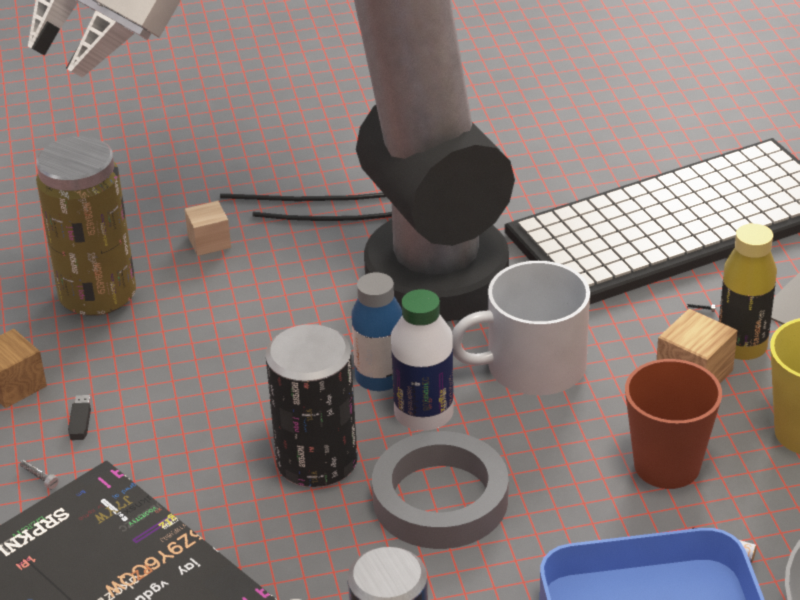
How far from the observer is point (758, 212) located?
5.650 ft

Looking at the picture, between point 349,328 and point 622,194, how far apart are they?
30.7cm

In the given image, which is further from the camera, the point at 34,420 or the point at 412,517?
the point at 34,420

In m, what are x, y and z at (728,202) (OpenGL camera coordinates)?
(0.309, 0.092, -1.739)

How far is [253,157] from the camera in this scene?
6.061ft

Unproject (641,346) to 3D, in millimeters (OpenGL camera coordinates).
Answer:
(209, -40, -1603)

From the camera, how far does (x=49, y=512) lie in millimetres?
1438

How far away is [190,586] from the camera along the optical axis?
1.373 metres

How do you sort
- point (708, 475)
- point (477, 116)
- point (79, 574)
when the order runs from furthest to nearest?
point (477, 116) → point (708, 475) → point (79, 574)

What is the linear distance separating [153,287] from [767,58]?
71.7 cm

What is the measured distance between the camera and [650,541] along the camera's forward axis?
1383 mm

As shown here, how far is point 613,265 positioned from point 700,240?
0.294ft

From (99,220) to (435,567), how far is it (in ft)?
1.429

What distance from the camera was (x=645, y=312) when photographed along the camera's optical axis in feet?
5.378

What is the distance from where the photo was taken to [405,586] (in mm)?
1216

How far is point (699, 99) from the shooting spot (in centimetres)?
190.5
